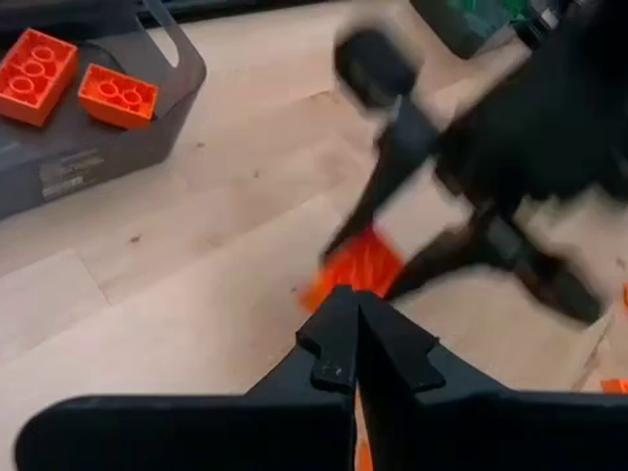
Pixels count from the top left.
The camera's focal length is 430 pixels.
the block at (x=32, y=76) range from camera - 0.286 metres
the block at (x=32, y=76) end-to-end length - 0.067 metres
